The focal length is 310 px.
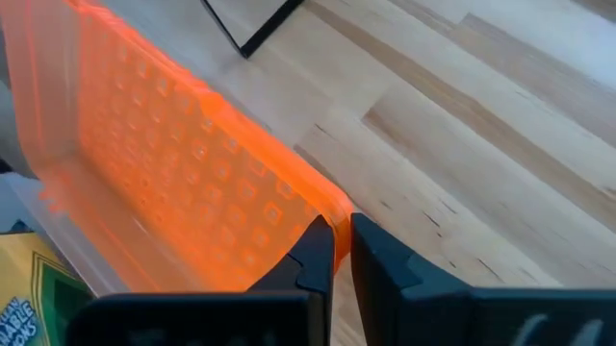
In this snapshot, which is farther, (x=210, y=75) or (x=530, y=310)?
(x=210, y=75)

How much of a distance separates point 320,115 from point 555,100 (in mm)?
157

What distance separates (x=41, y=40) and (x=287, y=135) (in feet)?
0.513

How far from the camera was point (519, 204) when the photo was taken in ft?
0.640

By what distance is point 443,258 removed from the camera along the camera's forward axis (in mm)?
195

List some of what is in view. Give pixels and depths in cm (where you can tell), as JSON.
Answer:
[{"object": "translucent lid", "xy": [173, 183]}, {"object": "planked bench", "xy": [481, 144], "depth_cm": 20.5}]

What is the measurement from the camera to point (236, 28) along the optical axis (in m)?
0.243

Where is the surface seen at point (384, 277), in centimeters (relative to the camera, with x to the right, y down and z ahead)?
(1.5, 2.2, 6.8)

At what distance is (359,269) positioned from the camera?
8.7 cm

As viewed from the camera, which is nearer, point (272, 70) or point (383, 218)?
point (383, 218)

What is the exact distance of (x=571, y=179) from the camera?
0.636 feet

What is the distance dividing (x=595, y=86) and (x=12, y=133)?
44.3cm

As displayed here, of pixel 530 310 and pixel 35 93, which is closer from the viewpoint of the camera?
pixel 530 310

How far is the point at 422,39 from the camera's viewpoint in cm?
22.4

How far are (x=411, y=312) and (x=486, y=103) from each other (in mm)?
197

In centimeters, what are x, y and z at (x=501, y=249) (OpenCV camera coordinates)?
(11.5, 4.6, 19.1)

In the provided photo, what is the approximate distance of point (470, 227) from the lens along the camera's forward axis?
0.643 ft

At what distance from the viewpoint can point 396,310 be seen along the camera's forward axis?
62 mm
